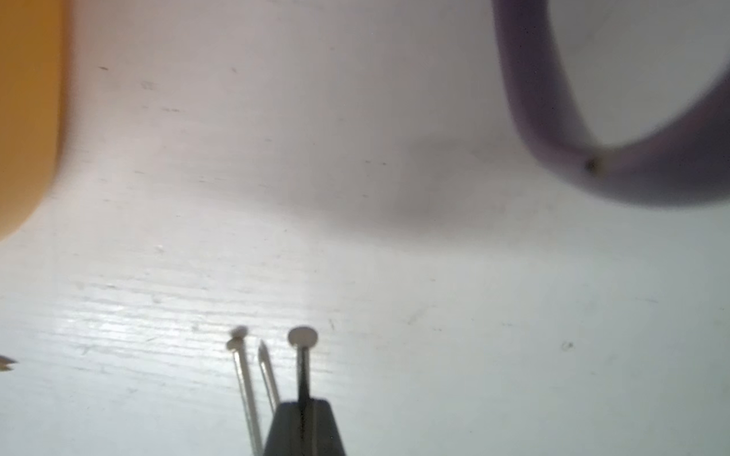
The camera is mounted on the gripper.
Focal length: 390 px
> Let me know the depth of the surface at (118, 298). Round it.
13 centimetres
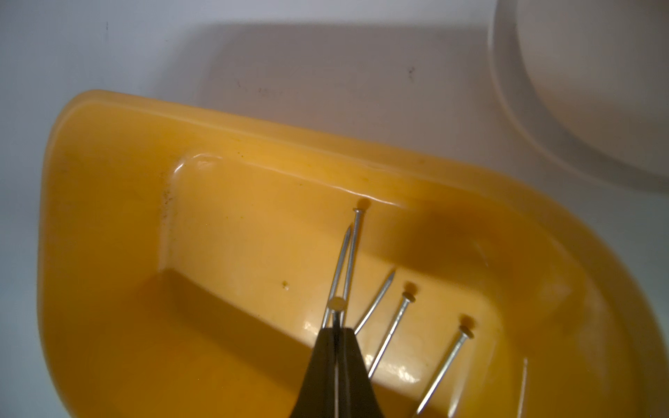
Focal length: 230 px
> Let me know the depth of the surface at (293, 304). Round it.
15 centimetres
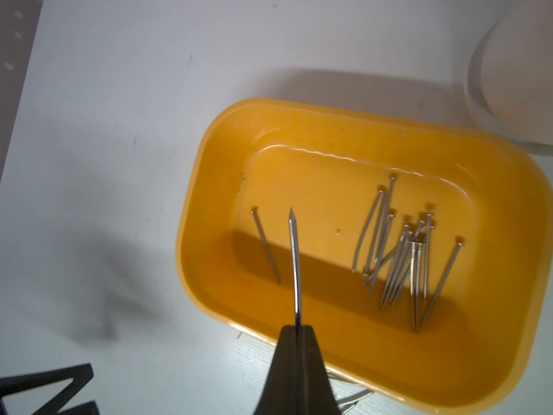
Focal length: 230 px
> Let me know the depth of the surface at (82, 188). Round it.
33 centimetres
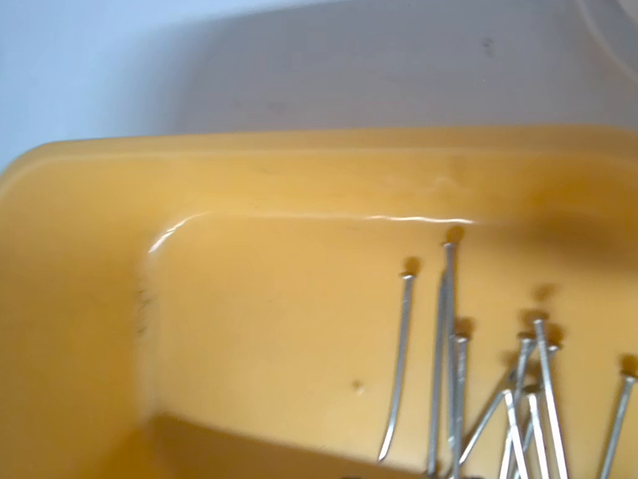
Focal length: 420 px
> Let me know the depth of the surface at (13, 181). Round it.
16 centimetres
